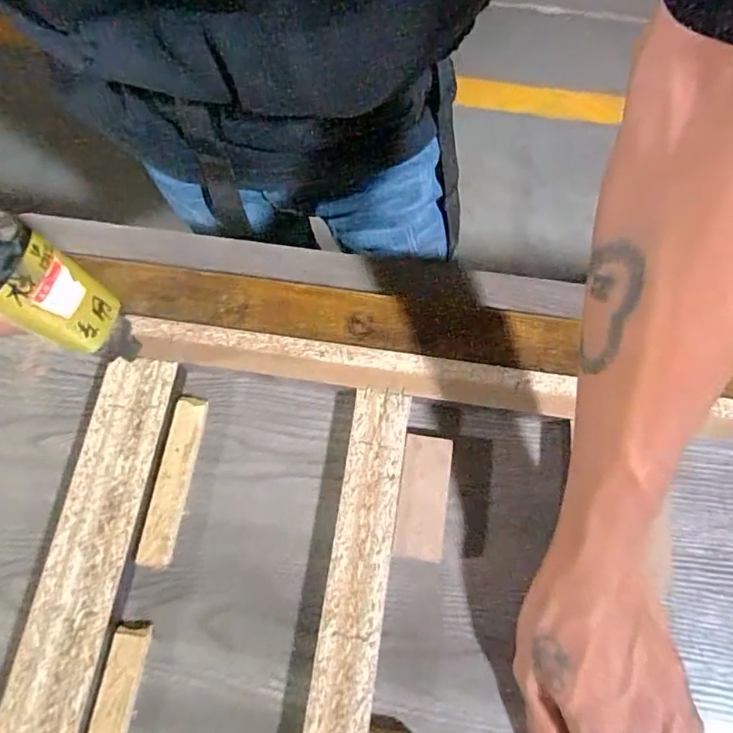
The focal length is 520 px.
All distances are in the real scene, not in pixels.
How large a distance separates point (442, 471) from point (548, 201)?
1190 mm

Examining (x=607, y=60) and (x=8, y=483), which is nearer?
(x=8, y=483)

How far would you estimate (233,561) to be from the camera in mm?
343

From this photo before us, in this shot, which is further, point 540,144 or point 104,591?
point 540,144

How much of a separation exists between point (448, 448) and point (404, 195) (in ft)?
0.904

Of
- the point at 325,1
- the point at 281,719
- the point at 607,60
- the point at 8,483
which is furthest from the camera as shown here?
the point at 607,60

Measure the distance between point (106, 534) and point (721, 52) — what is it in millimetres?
390

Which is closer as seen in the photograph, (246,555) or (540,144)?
(246,555)

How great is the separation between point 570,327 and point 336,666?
274mm

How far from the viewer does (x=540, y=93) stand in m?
1.323

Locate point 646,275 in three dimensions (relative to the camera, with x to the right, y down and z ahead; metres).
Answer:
(0.116, -0.038, 0.216)

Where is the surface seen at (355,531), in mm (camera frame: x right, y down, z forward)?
(-7, 106, 334)

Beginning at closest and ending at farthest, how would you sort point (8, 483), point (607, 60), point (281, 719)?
point (281, 719) → point (8, 483) → point (607, 60)

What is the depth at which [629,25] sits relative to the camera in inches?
47.56

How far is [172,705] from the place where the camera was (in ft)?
1.042

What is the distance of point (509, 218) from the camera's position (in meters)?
1.394

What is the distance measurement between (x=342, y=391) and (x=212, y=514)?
12.3cm

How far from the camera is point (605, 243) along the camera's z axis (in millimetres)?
230

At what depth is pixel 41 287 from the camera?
0.261 m

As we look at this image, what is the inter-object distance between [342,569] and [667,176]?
270 mm

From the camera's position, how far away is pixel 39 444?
368 millimetres

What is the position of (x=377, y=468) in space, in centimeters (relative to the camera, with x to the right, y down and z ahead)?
(0.7, 6.8, 34.7)

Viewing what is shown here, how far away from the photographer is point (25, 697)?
11.96 inches
